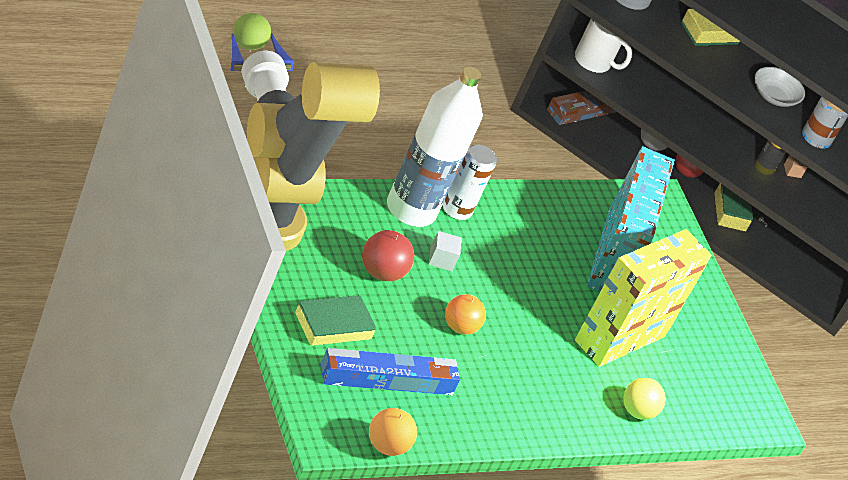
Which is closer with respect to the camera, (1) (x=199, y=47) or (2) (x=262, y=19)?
(1) (x=199, y=47)

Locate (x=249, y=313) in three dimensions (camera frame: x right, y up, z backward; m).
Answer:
(-0.236, -0.100, -3.530)

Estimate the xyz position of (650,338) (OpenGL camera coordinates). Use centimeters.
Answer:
(37.2, -16.2, -427.6)

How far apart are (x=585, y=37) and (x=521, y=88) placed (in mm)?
189

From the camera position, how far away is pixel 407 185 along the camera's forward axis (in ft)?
13.98

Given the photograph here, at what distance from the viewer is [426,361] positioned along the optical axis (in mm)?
4046

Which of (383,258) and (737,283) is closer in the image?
(383,258)

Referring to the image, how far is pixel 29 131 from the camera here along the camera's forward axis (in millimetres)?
5064

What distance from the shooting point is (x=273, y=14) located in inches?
218.12

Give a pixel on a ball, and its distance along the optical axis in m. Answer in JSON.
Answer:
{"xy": [644, 398], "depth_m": 4.118}

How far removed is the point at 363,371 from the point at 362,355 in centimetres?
3.2

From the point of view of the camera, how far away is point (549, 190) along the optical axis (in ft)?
14.69

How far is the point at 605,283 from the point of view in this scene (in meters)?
4.15

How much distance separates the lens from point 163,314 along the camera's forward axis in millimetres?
3833

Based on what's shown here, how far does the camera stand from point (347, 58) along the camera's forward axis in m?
5.52

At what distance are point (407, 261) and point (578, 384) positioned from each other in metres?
0.34

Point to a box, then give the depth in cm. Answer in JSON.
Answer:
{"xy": [632, 213], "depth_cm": 426.3}

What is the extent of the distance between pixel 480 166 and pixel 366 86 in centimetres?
42.7
